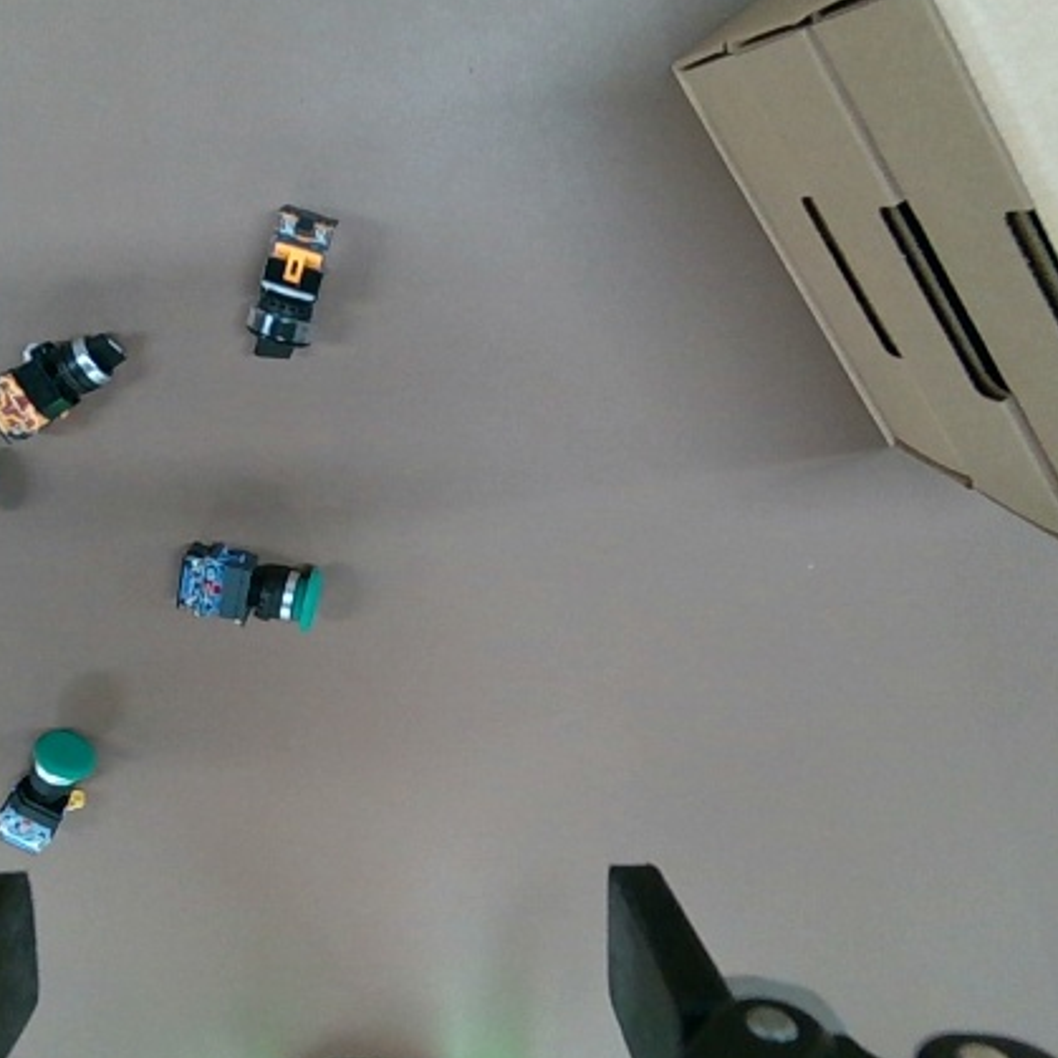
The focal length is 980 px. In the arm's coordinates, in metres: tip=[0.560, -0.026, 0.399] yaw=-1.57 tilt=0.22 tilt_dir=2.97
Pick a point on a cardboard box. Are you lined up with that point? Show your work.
Cardboard box: at (945, 114)
Spot straight below the gripper: (387, 400)
Gap right in the picture ≈ 0.168 m
Gap up in the picture ≈ 0.131 m
Picture right, in the arm's axes = (cos(yaw), sin(yaw)) = (cos(-1.57), sin(-1.57)) = (0.001, -1.000)
Picture up, in the arm's axes = (-sin(yaw), cos(yaw)) = (1.000, 0.001)
Move = gap right * picture right + gap up * picture up = 0.168 * (0.001, -1.000) + 0.131 * (1.000, 0.001) = (0.131, -0.168) m
New position = tip + move = (0.560, -0.026) + (0.131, -0.168) = (0.691, -0.194) m
Distance to move = sqrt(0.131^2 + (-0.168)^2) = 0.213 m
Lined up (within 0.02 m)? 0.213 >= 0.02, so no
